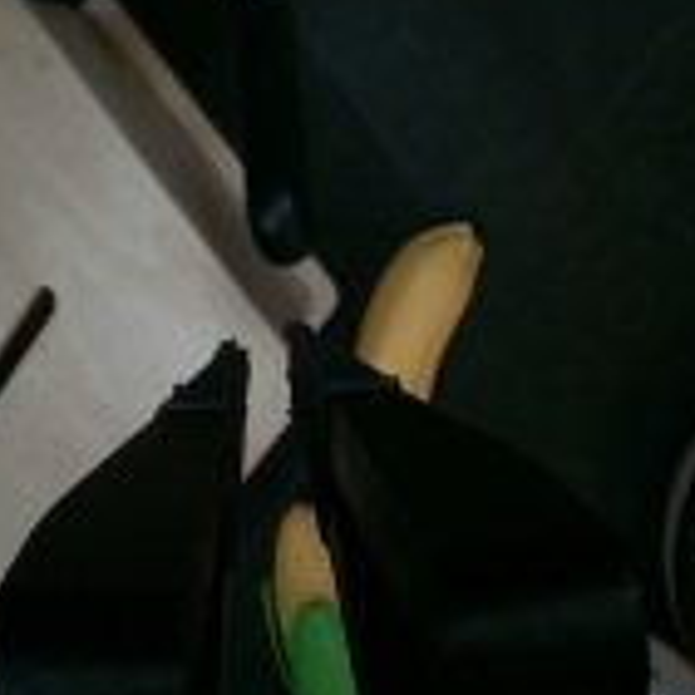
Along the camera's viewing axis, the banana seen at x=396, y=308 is 31.1cm out.
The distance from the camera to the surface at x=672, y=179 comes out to 32.2cm.
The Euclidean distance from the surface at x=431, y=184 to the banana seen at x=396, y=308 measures 4.8cm.
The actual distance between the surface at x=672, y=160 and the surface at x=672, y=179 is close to 0.6cm.
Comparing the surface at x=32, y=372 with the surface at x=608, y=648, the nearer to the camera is the surface at x=608, y=648.
